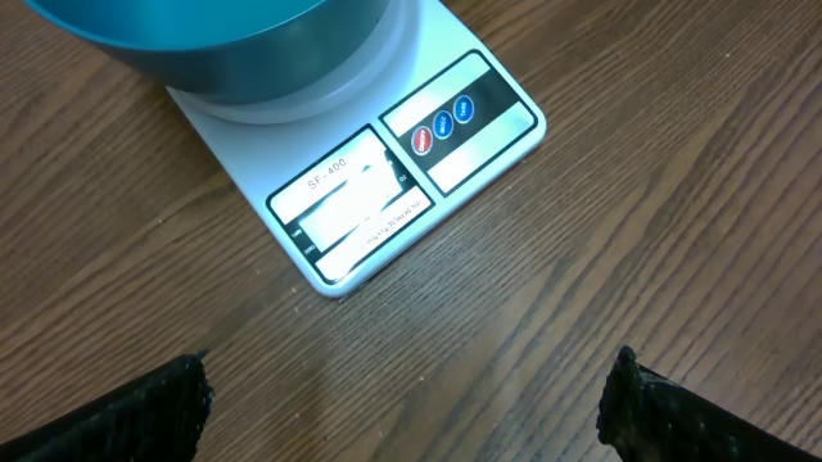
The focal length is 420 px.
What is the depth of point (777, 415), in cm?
19.7
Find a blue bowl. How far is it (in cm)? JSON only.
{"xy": [233, 50], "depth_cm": 14.4}
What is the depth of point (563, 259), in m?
0.219
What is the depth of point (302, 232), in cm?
20.8
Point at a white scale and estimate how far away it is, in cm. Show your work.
Position in the image: (357, 158)
Edge pixels: (247, 200), (470, 33)
Size in pixels = √((470 - 247)² + (200 - 33)²) = 279 px
True size ≈ 15.0 cm
Distance = focal length · true size / size in pixels = 420 · 15.0 / 279 = 22.6 cm
